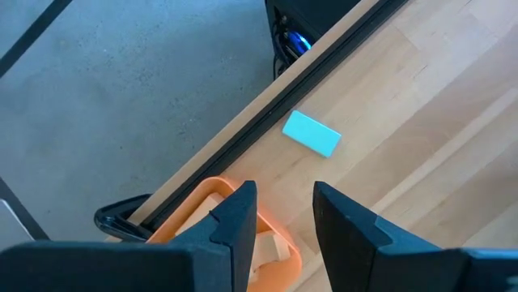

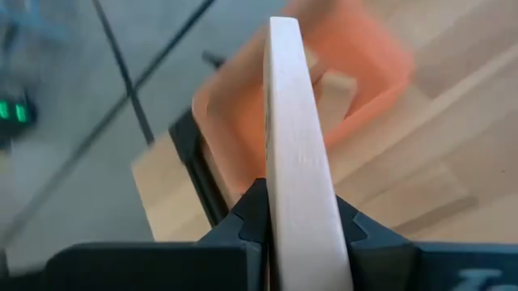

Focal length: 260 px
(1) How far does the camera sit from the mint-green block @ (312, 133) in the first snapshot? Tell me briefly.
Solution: 11.7 inches from the camera.
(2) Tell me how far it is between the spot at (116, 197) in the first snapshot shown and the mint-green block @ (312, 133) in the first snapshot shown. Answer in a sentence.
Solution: My estimate is 44.9 inches.
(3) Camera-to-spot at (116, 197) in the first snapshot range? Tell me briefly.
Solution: About 45.8 inches from the camera.
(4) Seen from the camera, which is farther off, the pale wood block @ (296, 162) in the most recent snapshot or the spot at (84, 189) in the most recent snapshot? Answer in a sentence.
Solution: My answer is the spot at (84, 189) in the most recent snapshot.
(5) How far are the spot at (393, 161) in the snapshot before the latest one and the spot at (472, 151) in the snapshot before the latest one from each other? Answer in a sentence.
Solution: It's about 3.3 inches.
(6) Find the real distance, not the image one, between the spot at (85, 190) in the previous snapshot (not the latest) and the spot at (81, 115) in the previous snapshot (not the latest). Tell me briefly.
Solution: Somewhere around 13.6 inches.
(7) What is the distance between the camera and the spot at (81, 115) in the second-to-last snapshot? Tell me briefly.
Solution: Roughly 47.1 inches from the viewpoint.
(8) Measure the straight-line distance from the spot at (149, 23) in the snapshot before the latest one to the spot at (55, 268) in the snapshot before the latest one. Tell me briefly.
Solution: Somewhere around 53.6 inches.
